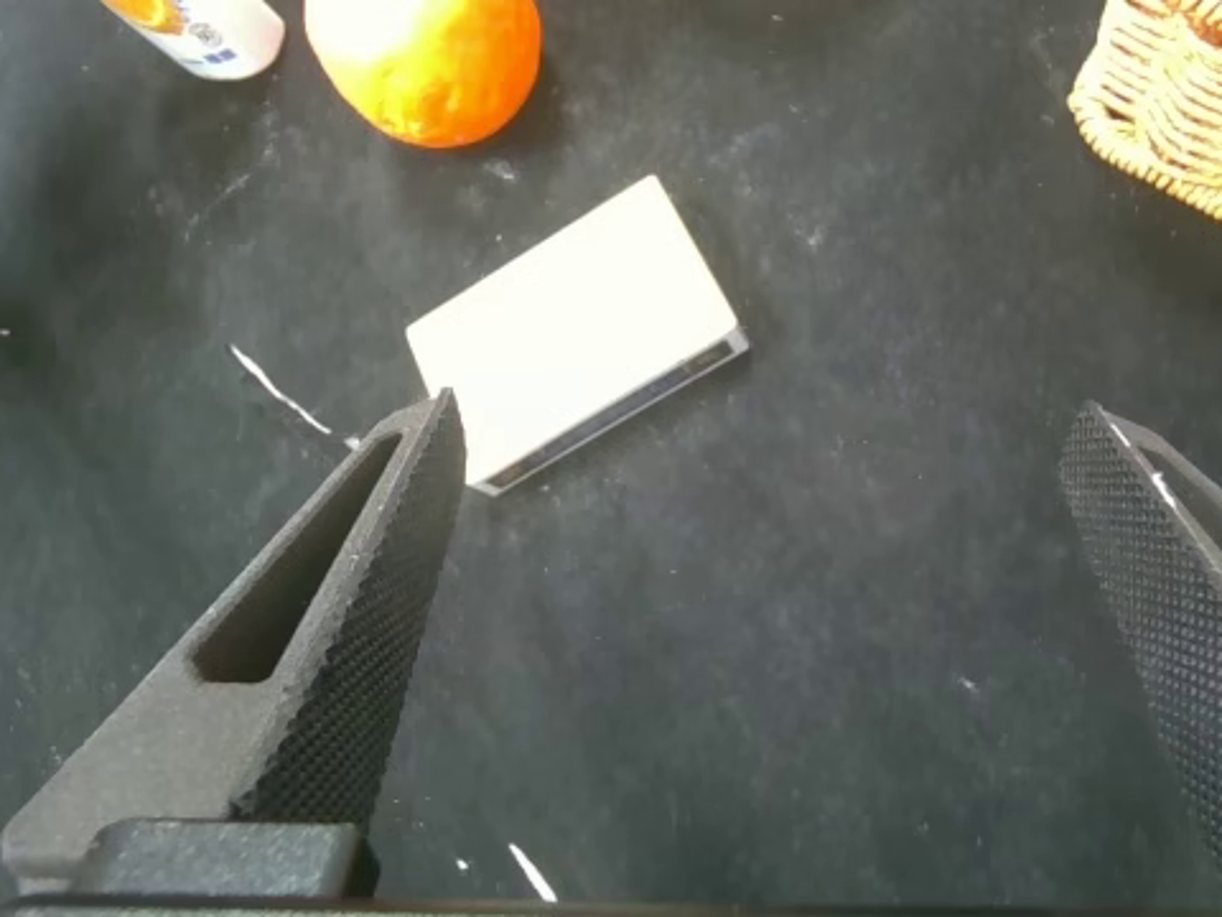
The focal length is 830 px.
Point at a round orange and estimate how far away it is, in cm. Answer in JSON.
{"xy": [428, 59], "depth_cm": 25.7}
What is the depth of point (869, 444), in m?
0.24
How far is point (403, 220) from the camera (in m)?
0.31
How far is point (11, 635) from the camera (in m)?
0.31
